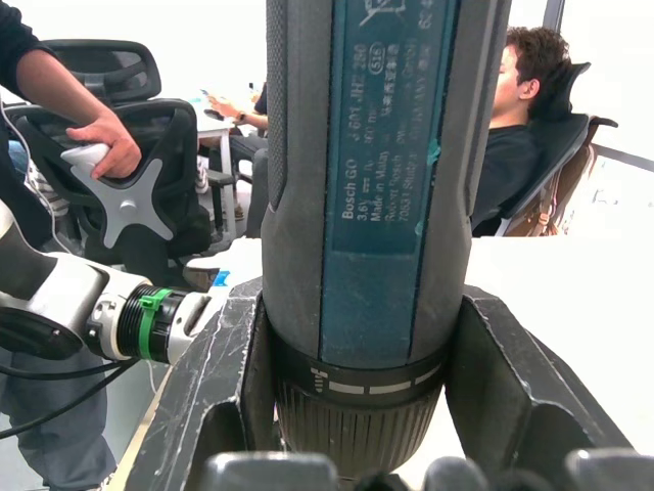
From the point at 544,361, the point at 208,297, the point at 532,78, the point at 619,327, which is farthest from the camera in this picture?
the point at 532,78

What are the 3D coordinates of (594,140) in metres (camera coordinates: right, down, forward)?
(0.755, -0.280, 1.134)

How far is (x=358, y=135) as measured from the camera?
57 mm

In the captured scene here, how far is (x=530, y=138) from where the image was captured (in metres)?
1.036

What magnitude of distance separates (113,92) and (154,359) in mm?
1003

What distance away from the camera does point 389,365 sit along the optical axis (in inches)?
2.70

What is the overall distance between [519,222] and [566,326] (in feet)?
2.687

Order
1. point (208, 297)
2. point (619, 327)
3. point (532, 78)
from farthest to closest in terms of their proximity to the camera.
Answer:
point (532, 78) → point (619, 327) → point (208, 297)

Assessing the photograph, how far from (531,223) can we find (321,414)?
123.5 centimetres

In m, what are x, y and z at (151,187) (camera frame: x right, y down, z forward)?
(-0.532, -0.156, 1.210)

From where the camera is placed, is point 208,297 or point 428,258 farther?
point 208,297

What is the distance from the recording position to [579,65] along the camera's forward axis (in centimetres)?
102.7

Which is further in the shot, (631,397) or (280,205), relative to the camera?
(631,397)

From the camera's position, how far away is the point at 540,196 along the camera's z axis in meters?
1.122

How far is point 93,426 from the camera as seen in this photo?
0.838 metres

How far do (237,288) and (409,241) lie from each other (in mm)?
36

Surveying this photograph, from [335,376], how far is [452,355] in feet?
0.083

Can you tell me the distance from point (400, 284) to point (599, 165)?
1363 mm

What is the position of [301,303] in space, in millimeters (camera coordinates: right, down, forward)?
(-4, 10, 67)

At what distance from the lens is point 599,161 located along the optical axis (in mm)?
1150

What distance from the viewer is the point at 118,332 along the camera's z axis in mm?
301

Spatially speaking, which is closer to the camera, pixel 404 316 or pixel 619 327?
pixel 404 316

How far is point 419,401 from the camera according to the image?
7.6cm
